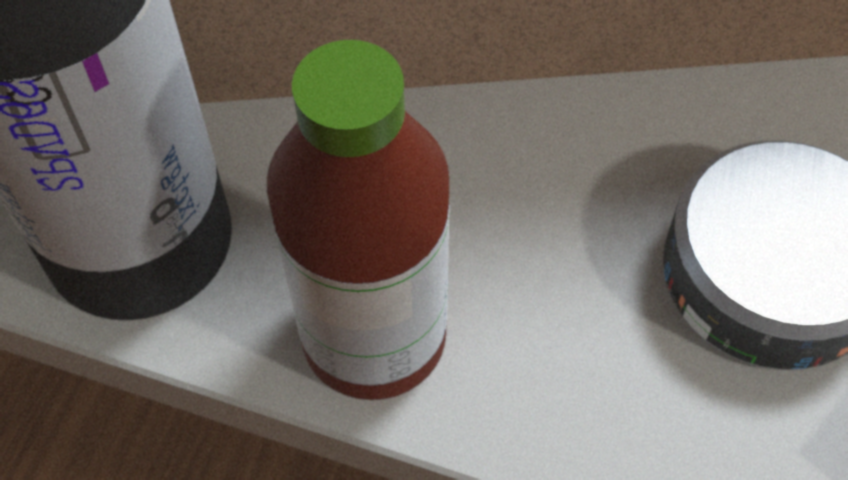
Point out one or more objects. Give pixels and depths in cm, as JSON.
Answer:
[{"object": "can", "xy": [764, 254], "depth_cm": 42.5}]

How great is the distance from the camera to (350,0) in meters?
0.456

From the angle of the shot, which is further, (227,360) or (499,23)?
(499,23)

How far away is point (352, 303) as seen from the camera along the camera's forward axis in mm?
367

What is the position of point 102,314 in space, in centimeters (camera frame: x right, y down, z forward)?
(-12.3, 2.9, 45.0)

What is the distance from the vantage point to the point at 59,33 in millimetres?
314

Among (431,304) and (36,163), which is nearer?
(36,163)

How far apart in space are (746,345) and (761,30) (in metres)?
0.145

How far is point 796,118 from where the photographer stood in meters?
0.498

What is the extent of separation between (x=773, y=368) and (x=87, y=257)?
25.2 centimetres

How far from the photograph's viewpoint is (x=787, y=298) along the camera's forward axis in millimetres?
416

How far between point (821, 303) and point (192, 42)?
0.260 meters

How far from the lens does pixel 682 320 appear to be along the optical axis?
45.1cm

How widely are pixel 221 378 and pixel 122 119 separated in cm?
12.4

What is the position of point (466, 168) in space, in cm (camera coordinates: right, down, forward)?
(1.8, -3.0, 48.6)

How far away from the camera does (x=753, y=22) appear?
48.9 cm

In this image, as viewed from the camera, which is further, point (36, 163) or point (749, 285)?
point (749, 285)

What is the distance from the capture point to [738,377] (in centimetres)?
43.9
